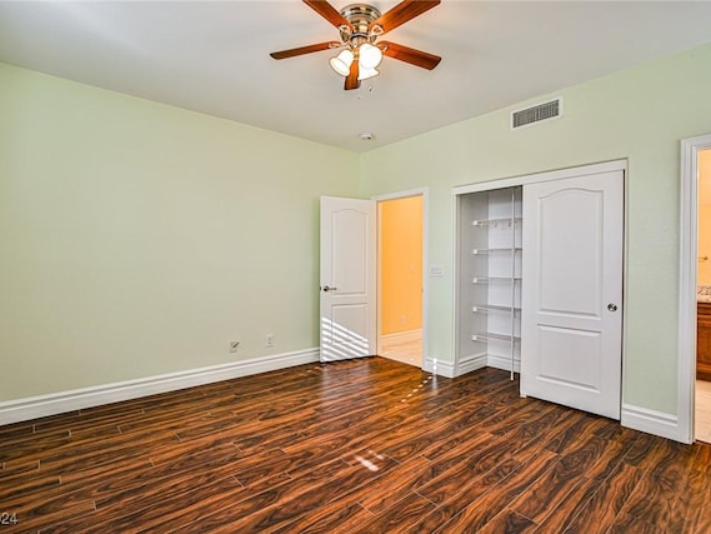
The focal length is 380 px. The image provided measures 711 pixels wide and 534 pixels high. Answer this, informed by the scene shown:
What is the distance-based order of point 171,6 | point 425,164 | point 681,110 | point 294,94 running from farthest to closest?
point 425,164, point 294,94, point 681,110, point 171,6

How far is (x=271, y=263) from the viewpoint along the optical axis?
4545 millimetres

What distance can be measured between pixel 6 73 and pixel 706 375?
7.06 meters

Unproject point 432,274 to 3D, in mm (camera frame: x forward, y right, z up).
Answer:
(4541, 912, -89)

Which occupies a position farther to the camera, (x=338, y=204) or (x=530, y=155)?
(x=338, y=204)

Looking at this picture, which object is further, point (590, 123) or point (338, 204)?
point (338, 204)

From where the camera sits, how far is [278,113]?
154 inches

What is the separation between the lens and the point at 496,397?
3.73 m

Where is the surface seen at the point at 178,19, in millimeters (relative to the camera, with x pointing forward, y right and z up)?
(2395, -1128, 1569)

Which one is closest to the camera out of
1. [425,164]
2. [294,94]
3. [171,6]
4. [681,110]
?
[171,6]

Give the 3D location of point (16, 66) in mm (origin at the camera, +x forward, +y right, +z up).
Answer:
(2975, -2696, 1590)

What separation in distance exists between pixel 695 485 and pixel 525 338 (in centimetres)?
161

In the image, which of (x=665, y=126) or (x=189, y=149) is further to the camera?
(x=189, y=149)

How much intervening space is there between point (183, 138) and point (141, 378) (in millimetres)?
2408

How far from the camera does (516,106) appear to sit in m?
3.73

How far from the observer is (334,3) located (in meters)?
2.25

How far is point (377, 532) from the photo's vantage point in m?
1.87

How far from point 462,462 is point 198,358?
2795mm

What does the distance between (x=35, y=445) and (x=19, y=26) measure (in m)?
2.86

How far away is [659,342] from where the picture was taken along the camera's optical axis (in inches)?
116

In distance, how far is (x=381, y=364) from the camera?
15.9 feet

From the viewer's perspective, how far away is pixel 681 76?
2.82m

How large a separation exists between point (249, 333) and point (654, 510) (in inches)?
144
